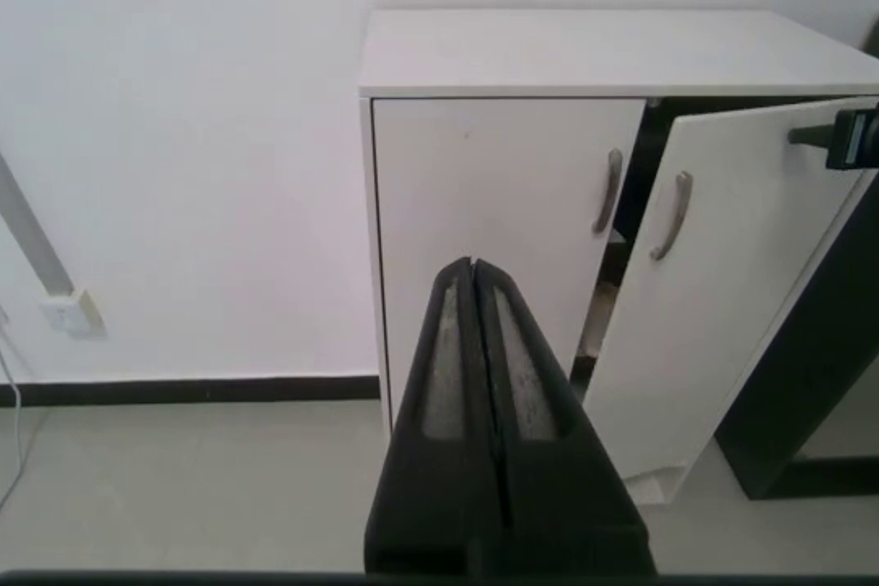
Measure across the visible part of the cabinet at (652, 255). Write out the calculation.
Actual span ≈ 45.0 cm
Edge pixels: (371, 255), (822, 255)
Apparent span = 822 - 371 = 451 px
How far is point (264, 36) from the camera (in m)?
0.60
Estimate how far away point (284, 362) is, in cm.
94.5
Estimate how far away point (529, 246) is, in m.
0.50
